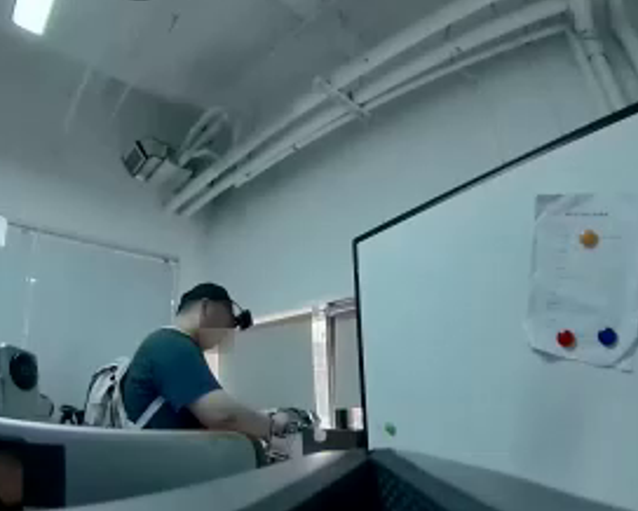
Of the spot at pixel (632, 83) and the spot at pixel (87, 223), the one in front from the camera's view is the spot at pixel (632, 83).
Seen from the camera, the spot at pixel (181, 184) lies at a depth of 3.3 m.
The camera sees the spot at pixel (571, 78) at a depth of 1.4 m.
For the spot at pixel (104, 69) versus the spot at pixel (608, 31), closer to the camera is the spot at pixel (608, 31).
